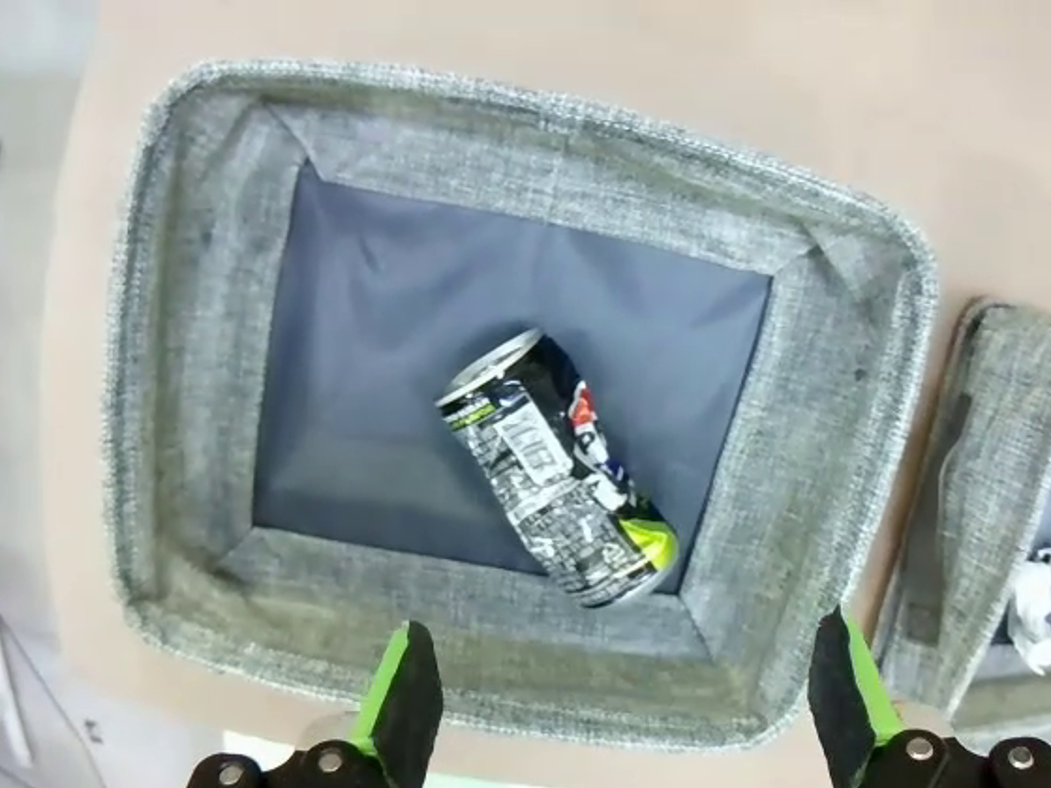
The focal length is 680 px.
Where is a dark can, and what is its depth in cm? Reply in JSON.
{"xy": [517, 404], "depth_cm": 24.2}
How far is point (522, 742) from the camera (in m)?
0.344
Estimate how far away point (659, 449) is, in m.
0.300
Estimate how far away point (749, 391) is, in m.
0.294
